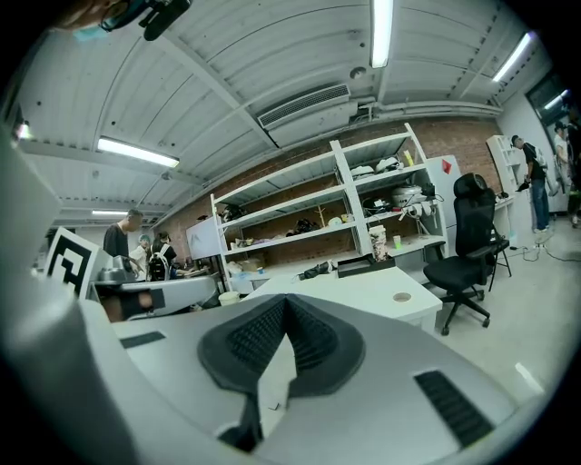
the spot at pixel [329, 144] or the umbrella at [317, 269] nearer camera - the umbrella at [317, 269]
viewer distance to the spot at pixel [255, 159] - 230 centimeters
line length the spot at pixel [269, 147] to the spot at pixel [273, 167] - 44 centimeters
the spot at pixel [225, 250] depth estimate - 208 centimeters
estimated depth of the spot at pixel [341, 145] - 198 centimeters
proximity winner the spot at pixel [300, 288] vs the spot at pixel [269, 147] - the spot at pixel [300, 288]
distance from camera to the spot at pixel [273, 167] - 237 centimeters
